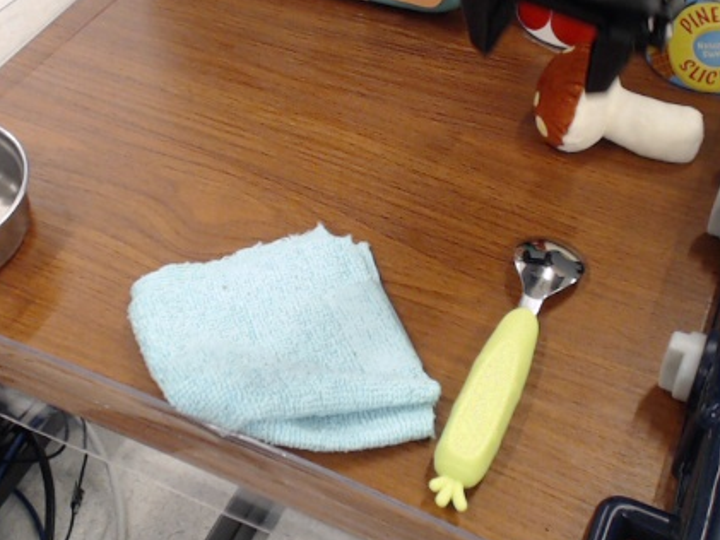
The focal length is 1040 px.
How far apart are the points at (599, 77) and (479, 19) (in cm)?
6.0
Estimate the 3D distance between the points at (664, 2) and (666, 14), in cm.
0.5
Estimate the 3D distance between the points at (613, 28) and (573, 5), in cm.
2.0
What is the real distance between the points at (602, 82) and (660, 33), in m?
0.04
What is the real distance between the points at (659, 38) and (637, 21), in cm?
1.2
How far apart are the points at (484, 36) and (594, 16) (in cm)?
5.6
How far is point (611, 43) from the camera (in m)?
0.44
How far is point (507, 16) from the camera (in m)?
0.49
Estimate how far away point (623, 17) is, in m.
0.43
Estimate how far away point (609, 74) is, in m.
0.46
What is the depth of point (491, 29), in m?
0.48
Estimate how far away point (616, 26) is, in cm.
43.7
